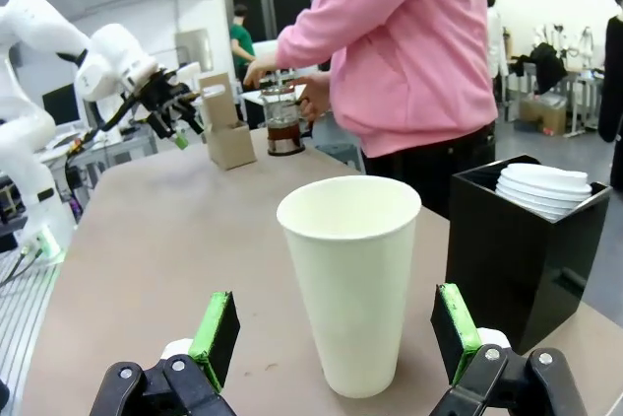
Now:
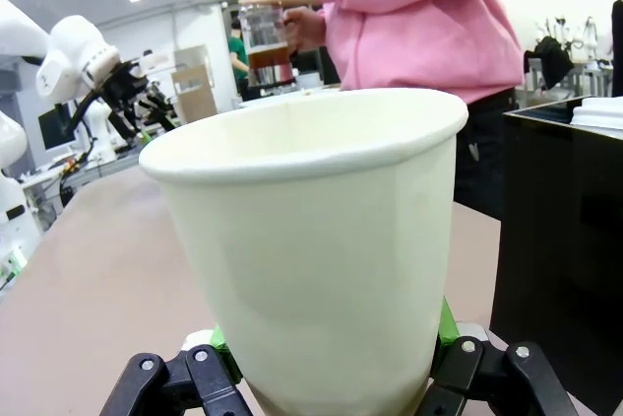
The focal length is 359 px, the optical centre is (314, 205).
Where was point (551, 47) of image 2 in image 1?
[546, 54]
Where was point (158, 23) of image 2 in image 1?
[161, 5]
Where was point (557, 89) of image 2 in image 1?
[550, 94]
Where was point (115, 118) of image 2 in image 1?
[154, 121]
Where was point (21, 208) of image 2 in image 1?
[50, 191]
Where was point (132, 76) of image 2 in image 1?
[169, 84]
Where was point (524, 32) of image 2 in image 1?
[521, 35]
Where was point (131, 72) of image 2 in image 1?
[168, 81]
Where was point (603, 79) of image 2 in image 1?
[596, 88]
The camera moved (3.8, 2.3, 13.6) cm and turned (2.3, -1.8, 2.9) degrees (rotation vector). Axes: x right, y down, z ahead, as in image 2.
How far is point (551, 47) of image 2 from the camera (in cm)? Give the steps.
Same point in image 1: (546, 54)
Lens distortion: too large to triangulate
Estimated depth: about 326.2 cm
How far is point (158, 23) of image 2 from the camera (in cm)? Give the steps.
Same point in image 1: (161, 5)
Lens distortion: too large to triangulate
Estimated depth: about 517.7 cm
